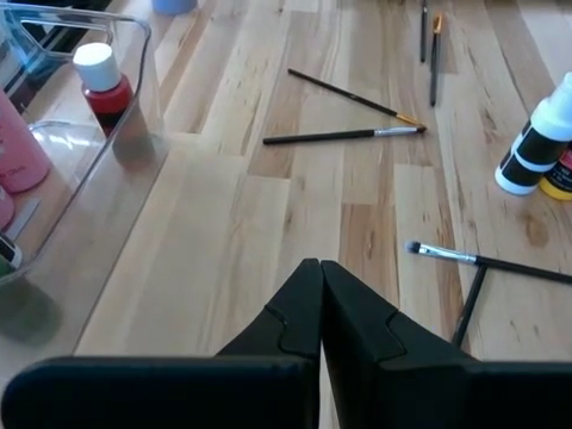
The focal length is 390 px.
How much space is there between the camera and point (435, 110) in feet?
1.276

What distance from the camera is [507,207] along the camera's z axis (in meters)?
0.316

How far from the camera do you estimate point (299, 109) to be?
0.388 meters

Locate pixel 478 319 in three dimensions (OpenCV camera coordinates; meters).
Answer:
(0.130, 0.071, 0.259)

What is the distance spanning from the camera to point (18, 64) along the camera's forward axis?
0.374 meters

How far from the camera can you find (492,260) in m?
0.282

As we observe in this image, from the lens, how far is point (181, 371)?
3.4cm

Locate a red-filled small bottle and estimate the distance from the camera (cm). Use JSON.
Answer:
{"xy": [100, 87], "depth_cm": 27.0}

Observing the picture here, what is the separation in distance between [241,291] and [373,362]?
0.716ft

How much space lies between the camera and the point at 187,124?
0.374m

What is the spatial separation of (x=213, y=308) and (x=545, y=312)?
227mm

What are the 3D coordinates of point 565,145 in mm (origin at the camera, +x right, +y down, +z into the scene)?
(204, -50, 280)

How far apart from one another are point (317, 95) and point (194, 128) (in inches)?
5.13

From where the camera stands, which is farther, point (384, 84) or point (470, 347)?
point (384, 84)

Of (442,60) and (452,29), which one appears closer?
(442,60)

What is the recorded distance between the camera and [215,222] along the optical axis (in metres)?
0.305

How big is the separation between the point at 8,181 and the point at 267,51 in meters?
0.295

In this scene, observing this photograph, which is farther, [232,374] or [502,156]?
[502,156]
